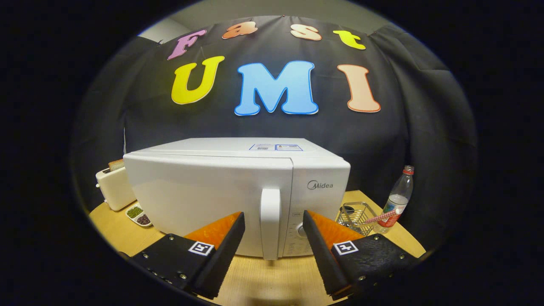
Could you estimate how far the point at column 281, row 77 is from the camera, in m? 0.494
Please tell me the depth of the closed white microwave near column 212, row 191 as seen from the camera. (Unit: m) 0.139
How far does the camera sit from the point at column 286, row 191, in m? 0.138
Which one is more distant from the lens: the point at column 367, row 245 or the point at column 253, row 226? point at column 253, row 226
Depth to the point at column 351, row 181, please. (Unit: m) 0.525
